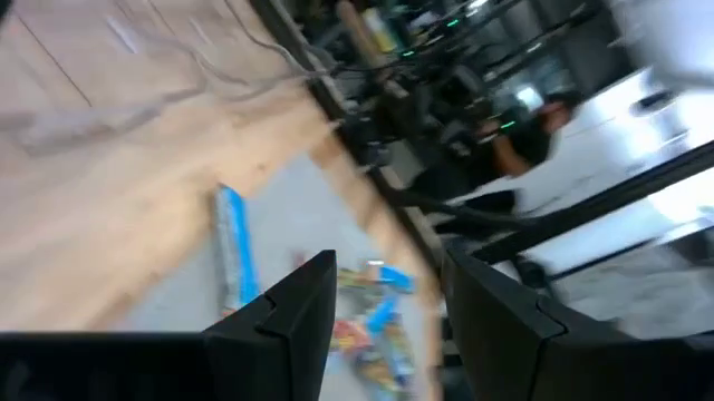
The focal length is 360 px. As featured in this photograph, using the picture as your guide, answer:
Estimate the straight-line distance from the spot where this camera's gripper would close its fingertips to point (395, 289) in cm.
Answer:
48.6

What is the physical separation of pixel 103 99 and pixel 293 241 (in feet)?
0.743

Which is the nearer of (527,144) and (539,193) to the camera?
(527,144)

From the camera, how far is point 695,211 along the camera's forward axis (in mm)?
2668

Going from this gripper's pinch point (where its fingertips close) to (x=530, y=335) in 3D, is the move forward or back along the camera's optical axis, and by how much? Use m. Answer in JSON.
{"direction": "back", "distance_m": 0.048}

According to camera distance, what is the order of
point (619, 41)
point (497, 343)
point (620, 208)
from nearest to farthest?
point (497, 343) → point (620, 208) → point (619, 41)

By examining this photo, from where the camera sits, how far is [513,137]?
236.4 centimetres

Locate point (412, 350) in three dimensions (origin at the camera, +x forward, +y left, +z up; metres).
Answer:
(0.538, -0.078, -0.219)

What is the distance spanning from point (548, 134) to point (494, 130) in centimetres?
33.0

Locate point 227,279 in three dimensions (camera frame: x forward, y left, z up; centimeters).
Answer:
(29.7, 11.0, -6.2)

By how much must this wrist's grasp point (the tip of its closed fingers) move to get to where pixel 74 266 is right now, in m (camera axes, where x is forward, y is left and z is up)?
(0.107, 0.183, -0.019)

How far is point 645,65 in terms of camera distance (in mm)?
2695

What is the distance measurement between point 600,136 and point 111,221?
3555 mm

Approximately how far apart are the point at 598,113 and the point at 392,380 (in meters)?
3.286

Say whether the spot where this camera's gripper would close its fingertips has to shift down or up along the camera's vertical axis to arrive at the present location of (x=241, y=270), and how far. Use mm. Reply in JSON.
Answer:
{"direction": "down", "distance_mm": 36}

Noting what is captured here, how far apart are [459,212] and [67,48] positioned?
668 millimetres

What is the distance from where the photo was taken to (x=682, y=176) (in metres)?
0.590

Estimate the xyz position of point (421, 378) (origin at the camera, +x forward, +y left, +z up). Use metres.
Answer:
(0.519, -0.088, -0.252)

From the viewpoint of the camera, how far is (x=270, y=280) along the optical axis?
0.357 meters

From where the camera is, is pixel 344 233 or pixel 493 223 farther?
pixel 493 223

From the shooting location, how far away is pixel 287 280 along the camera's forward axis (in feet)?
0.271

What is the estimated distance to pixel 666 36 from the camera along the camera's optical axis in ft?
8.511

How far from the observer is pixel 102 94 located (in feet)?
0.955

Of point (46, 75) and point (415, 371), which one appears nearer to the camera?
point (46, 75)

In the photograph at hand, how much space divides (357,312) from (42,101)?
1.215 ft

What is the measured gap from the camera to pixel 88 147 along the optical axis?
10.19 inches

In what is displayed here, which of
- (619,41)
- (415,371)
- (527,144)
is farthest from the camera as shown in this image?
(619,41)
